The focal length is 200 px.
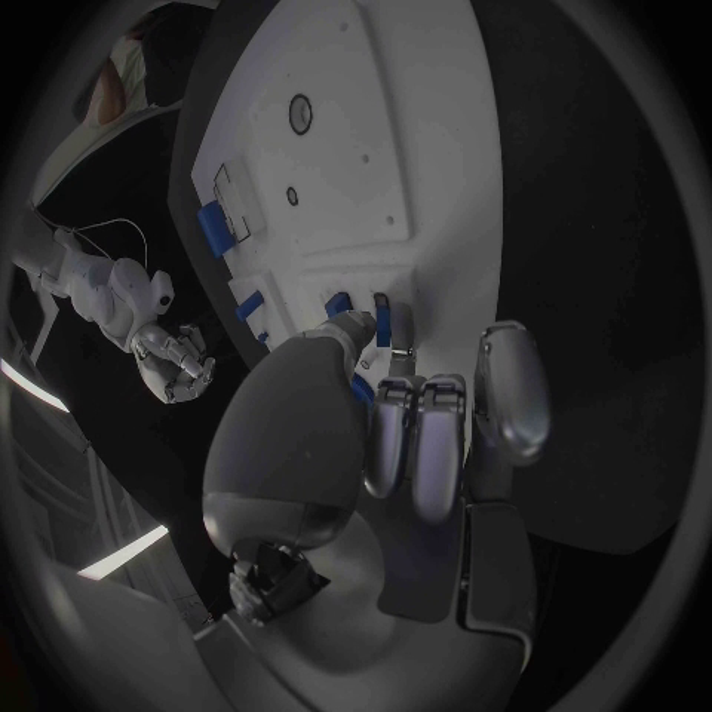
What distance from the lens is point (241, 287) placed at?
273mm

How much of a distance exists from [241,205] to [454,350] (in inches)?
8.66

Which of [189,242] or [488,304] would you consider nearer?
[488,304]

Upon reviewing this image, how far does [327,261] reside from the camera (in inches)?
6.39

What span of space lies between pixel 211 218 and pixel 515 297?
1.061 ft

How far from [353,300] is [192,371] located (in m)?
0.256

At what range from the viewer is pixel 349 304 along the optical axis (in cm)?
16.1

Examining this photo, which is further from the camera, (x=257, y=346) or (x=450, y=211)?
(x=257, y=346)

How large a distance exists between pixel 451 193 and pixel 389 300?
2.75 inches

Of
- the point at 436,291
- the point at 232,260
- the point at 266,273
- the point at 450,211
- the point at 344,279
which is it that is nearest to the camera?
the point at 450,211

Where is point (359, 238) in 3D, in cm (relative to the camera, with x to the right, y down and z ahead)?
(0.0, -6.2, 12.2)

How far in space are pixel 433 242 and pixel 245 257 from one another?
0.253 metres

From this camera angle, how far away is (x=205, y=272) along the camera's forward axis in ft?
1.429

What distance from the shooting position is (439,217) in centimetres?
9.5

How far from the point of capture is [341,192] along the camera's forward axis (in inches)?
4.29

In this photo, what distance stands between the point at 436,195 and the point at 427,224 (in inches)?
0.59

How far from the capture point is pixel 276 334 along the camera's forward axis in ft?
0.941

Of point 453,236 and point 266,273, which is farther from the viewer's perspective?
point 266,273

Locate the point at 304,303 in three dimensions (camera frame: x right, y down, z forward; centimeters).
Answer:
(-6.2, -4.8, 21.7)

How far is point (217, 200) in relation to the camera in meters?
0.196

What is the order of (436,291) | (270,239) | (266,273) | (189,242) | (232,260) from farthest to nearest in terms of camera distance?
(189,242) → (232,260) → (266,273) → (270,239) → (436,291)

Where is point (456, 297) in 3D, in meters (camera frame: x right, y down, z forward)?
(0.060, -0.030, 0.115)

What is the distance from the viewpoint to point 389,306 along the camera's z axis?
14.0 centimetres
